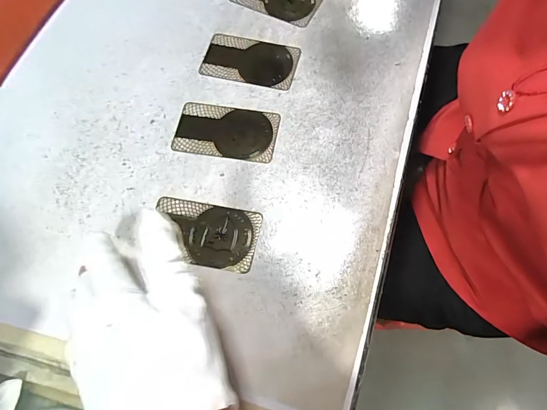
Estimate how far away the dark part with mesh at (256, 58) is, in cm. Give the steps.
Opposite edges: (205, 53), (295, 70)
Real size ≈ 8.5 cm
Size in the image = √((295 - 205)² + (70 - 53)²) = 92 px
Focal length ≈ 360 px
Depth = focal length × real size / size in the image = 360 × 8.5 / 92 = 33.3 cm
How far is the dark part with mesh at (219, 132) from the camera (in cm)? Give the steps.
Opposite edges: (177, 125), (275, 138)
Real size ≈ 8.5 cm
Size in the image = √((275 - 177)² + (138 - 125)²) = 99 px
Depth = focal length × real size / size in the image = 360 × 8.5 / 99 = 30.9 cm
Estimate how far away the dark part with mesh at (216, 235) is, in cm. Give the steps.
Opposite edges: (156, 208), (261, 227)
Real size ≈ 8.3 cm
Size in the image = √((261 - 156)² + (227 - 208)²) = 107 px
Depth = focal length × real size / size in the image = 360 × 8.3 / 107 = 27.9 cm
